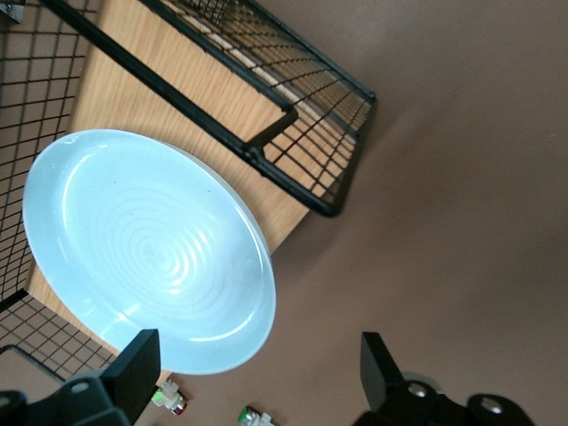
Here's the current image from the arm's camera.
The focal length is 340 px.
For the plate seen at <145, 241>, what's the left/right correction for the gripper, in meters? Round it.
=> 0.08 meters left, more or less.
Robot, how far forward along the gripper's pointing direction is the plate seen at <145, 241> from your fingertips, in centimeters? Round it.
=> It's 7 centimeters.
